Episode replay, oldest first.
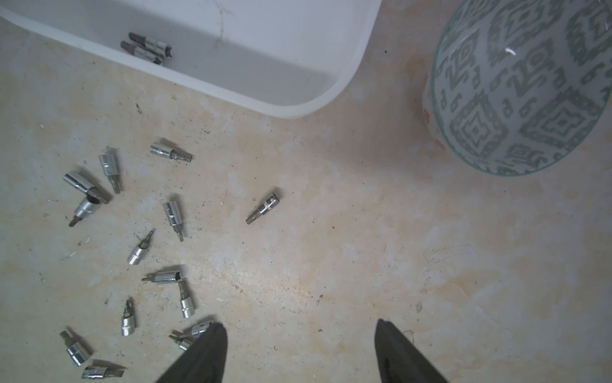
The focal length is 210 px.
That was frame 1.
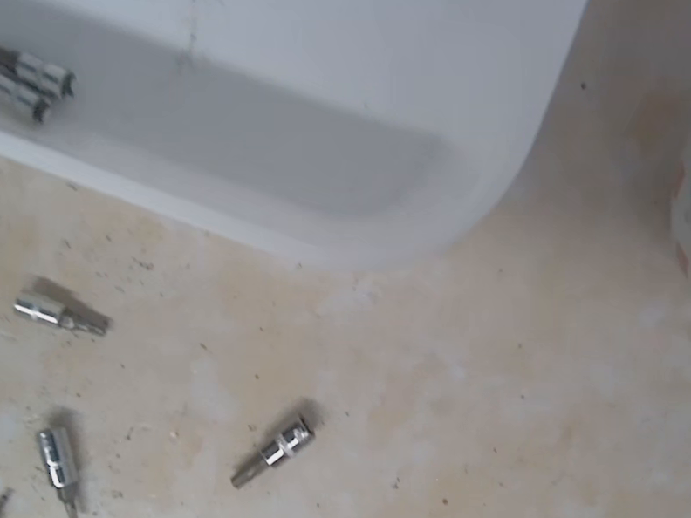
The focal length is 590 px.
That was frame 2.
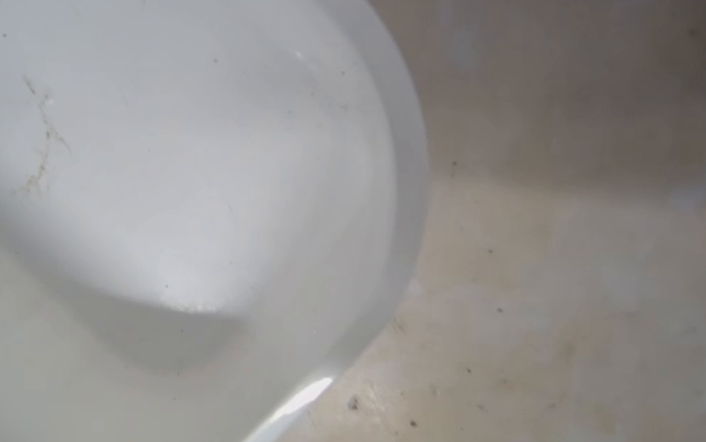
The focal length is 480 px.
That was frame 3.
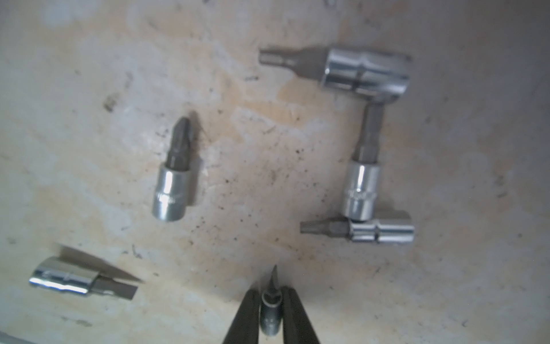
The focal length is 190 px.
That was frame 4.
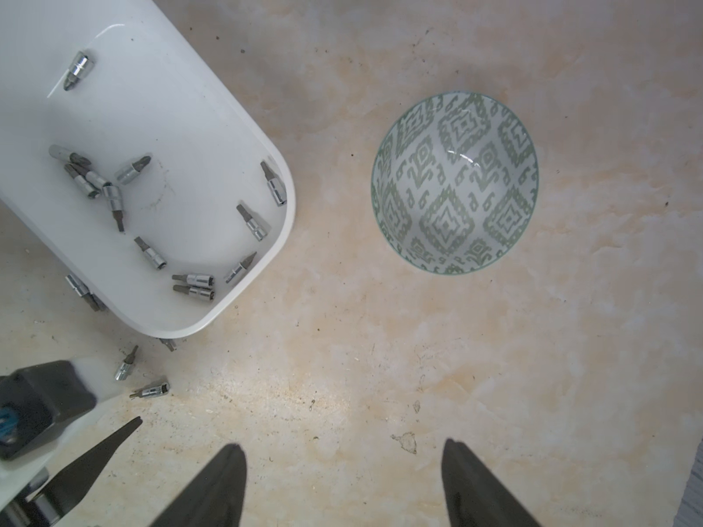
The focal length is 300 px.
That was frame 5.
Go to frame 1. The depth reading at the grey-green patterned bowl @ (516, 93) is 18 centimetres.
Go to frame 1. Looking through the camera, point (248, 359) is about 23 centimetres away.
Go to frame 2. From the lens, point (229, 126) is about 22 centimetres away.
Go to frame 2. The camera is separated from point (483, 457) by 22 centimetres.
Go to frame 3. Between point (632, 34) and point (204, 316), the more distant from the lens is point (204, 316).
